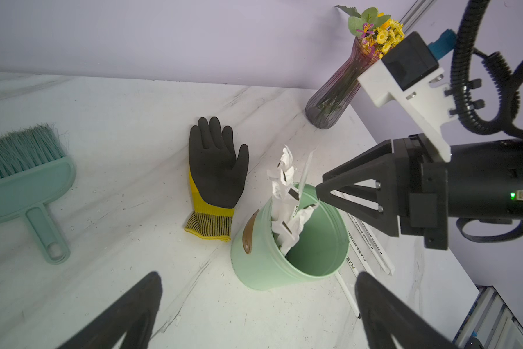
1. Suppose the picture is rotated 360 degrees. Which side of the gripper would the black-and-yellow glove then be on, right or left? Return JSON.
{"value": "left"}
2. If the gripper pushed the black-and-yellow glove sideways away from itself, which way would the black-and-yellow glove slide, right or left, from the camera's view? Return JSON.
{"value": "left"}
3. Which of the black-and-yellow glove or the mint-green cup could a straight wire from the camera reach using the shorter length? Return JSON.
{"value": "the mint-green cup"}
